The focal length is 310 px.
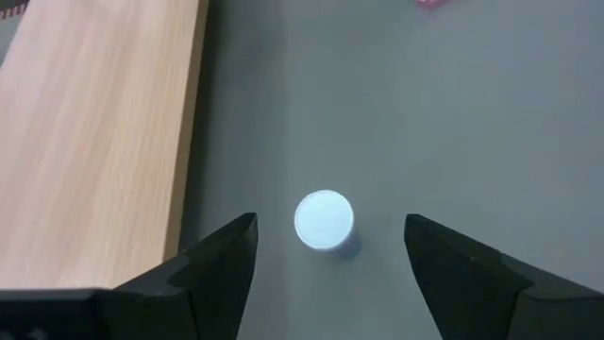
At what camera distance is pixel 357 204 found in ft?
0.629

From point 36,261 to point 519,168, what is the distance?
29.2 cm

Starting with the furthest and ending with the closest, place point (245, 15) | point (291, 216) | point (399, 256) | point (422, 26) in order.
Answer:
point (245, 15)
point (422, 26)
point (291, 216)
point (399, 256)

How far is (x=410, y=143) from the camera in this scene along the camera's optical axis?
19.7cm

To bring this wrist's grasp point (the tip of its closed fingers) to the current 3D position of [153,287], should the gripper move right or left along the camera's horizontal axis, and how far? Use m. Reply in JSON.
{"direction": "left", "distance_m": 0.039}

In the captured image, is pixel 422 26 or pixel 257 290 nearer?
pixel 257 290

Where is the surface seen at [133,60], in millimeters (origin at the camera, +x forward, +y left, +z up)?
(227, 128, 84)

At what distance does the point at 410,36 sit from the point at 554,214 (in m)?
0.150

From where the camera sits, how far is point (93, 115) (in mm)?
217

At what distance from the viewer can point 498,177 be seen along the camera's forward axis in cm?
17.6

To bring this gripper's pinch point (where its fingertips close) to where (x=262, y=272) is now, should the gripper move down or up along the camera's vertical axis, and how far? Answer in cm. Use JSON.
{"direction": "down", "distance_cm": 4.3}

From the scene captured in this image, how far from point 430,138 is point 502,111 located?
0.151 feet

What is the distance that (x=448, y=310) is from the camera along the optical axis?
8.0 centimetres

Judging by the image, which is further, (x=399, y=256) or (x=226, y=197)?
(x=226, y=197)

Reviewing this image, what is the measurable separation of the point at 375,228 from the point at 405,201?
0.024 meters

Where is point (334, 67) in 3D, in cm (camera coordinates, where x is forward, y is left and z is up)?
(23.2, -2.3, 8.0)

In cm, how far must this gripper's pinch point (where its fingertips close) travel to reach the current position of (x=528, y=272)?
5.9

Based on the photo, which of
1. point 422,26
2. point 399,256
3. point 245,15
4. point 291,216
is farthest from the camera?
point 245,15

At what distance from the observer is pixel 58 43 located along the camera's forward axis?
260mm

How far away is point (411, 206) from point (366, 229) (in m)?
0.030

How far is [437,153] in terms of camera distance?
0.190 meters

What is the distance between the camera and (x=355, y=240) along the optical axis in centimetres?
18.4

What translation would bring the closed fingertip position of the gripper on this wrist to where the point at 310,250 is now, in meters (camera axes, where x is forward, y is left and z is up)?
(0.079, 0.006, -0.029)

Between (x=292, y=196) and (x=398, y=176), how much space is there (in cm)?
7.0

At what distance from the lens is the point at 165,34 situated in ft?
0.752

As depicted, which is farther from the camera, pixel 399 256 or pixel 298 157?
pixel 298 157

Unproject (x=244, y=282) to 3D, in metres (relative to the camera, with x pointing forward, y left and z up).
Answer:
(0.090, 0.018, -0.033)
